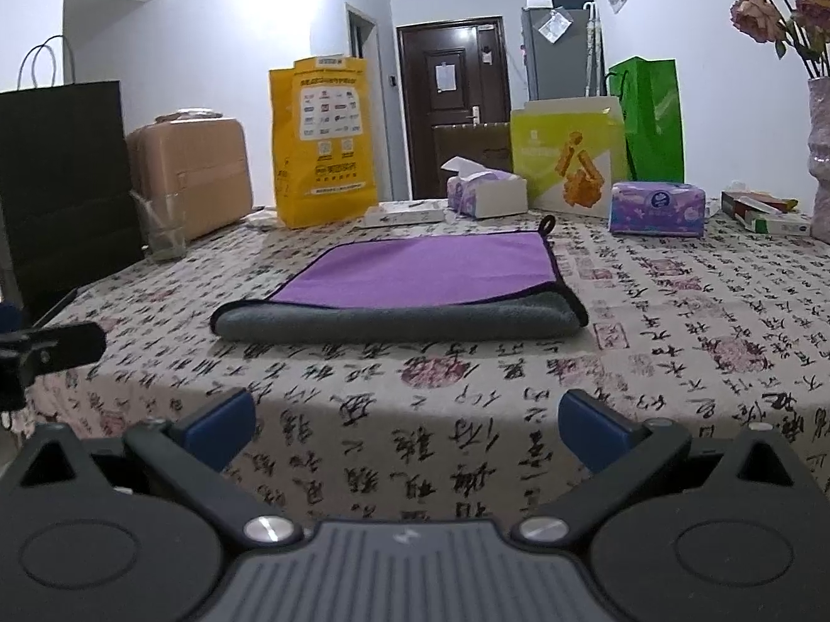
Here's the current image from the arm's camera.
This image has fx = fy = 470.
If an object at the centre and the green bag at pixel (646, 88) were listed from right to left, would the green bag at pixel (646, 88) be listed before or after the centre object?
Before
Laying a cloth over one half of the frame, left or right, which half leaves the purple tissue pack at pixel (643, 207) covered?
Right
